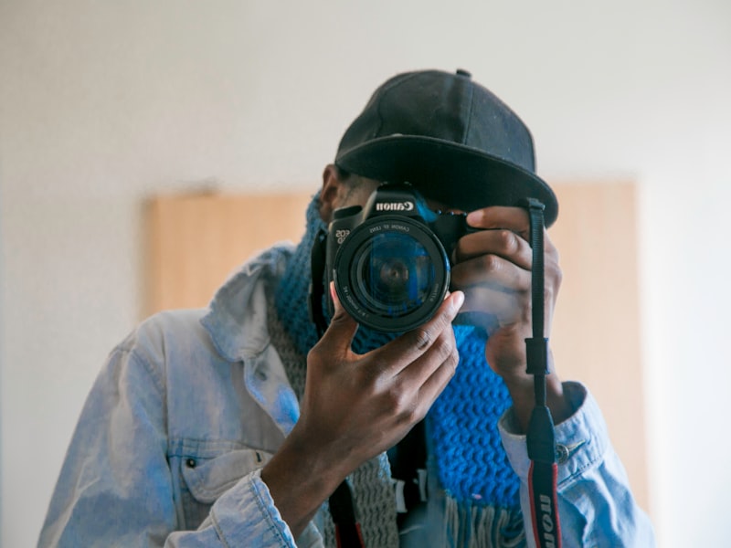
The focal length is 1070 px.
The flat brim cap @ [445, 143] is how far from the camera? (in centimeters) About 84.1 centimeters from the camera.
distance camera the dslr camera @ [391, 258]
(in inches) 31.7 inches from the camera.
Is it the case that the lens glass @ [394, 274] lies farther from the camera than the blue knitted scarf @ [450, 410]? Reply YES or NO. NO.
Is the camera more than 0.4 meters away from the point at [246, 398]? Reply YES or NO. YES.
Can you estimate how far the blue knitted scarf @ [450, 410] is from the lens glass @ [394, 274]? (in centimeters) roughly 17.6 centimeters
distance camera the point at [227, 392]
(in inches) Looks like 35.5 inches.
